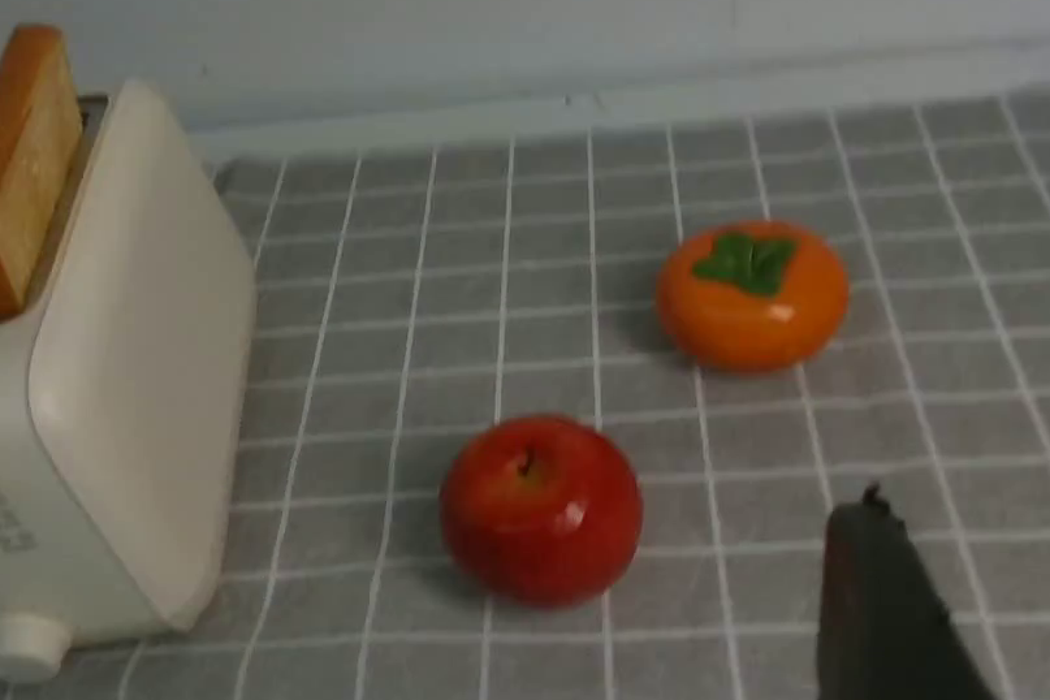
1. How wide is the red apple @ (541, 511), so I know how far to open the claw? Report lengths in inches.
3.1 inches
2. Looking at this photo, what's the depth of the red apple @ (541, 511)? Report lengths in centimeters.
43.6 centimeters
